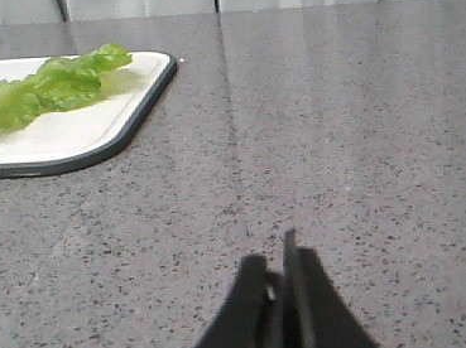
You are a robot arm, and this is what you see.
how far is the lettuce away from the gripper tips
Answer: 40.2 cm
